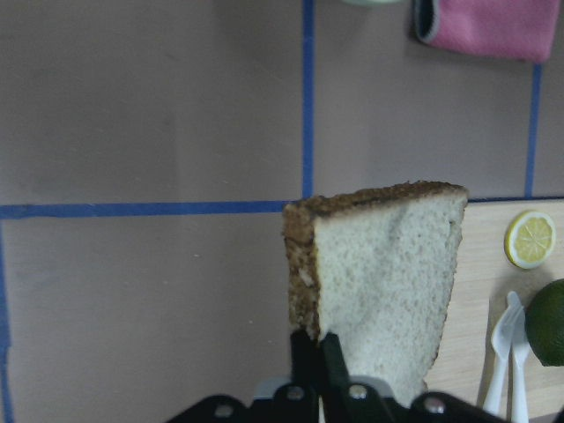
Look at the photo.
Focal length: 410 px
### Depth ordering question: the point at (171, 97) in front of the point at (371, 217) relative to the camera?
no

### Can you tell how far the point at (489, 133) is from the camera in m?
0.390 m

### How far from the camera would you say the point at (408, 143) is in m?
0.368 m

